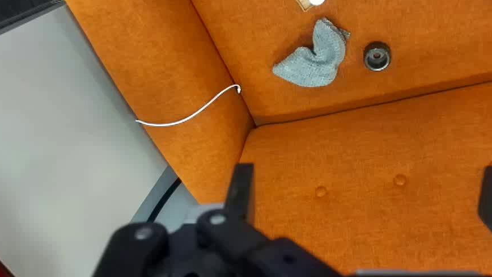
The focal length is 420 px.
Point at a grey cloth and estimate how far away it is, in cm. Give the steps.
Location: (308, 67)
Edge pixels: (293, 83), (344, 30)
Span in pixels = √((344 - 293)² + (83 - 30)²) = 74 px
Actual span ≈ 16.5 cm
Depth = focal length · actual span / span in pixels = 420 · 16.5 / 74 = 93.6 cm
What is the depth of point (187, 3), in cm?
97.2
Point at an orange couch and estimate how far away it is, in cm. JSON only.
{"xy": [369, 148], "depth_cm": 92.8}
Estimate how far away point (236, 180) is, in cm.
14.2
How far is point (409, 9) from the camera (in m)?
0.887
